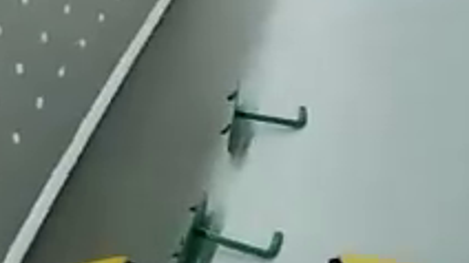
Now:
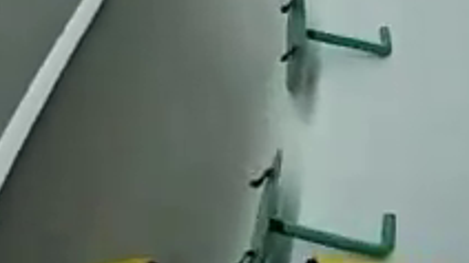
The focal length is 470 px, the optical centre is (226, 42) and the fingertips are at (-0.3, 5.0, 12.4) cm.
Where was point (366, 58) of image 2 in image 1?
[285, 130]
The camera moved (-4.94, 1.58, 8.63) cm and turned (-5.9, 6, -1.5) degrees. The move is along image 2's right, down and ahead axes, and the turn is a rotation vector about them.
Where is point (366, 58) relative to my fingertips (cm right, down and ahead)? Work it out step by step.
In image 1: (285, 130)
Lens distortion: small
Without the rotation = (285, 130) rotated by (5.9, -6, 1.5) degrees = (233, 81)
Parallax in x = 233 − 366 = -133 px
Pixels from centre = 233 − 226 = 7 px
Depth = (focal length × move right − pixels from centre × move ahead) ÷ parallax = (470 × (-4.94) − 7 × 8.63) ÷ (-133) = (-2321.8 − 60.41) ÷ (-133) = -2382.21 ÷ (-133) = 17.9 cm
Right of the camera ≈ 5.5 cm
Down from the camera ≈ 0.6 cm
From the fingertips = (right, down, depth) − fingertips = (5.5, 0.6, 17.9) − (-0.3, 5.0, 12.4) = (5.8, -4.4, 5.5) cm
Would closing now pinch that exact spot? no
